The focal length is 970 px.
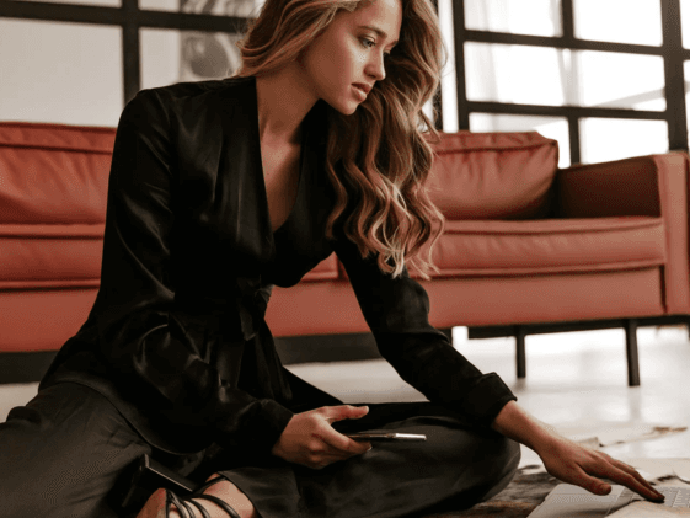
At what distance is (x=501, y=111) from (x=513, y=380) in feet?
6.27

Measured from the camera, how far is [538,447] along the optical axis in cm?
129

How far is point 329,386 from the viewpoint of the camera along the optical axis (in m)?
3.34

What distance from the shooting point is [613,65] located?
17.4 feet

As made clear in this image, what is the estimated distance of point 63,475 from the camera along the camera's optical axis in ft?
3.93

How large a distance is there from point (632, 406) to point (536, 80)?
2815mm

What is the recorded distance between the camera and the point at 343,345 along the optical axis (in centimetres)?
285

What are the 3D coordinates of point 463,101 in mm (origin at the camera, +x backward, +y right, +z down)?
(-4862, 595, -794)

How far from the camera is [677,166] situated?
3.30 metres

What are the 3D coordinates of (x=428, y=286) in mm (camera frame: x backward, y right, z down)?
(-2874, 247, 79)

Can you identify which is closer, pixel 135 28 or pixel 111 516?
pixel 111 516

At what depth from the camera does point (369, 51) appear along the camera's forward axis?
142cm

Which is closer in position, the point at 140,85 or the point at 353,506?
the point at 353,506

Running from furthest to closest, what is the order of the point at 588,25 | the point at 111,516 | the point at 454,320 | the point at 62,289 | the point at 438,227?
1. the point at 588,25
2. the point at 454,320
3. the point at 62,289
4. the point at 438,227
5. the point at 111,516

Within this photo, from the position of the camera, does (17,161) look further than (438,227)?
Yes

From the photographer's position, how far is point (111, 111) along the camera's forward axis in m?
4.21

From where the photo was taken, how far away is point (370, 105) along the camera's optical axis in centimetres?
154

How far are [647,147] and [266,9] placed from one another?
4312 mm

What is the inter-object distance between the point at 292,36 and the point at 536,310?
1820 mm

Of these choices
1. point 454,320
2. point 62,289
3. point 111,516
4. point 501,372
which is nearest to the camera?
point 111,516

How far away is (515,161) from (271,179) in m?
2.38

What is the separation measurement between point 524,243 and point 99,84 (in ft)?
6.94

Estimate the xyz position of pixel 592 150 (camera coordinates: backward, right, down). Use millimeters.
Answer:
(-5233, 1339, -587)
